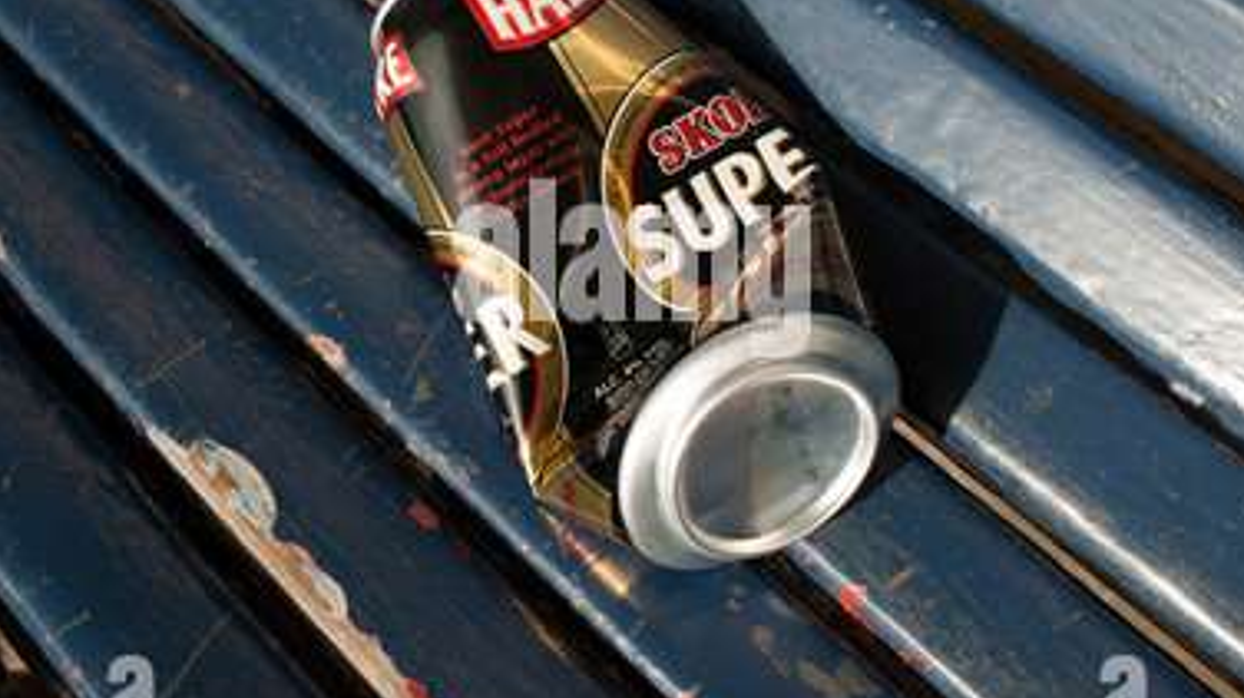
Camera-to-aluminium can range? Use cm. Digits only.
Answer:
29.1
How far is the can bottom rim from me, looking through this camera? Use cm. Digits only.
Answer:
29.4
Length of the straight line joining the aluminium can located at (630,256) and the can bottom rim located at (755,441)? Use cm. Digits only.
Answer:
4.6
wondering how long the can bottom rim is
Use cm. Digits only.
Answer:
6.3
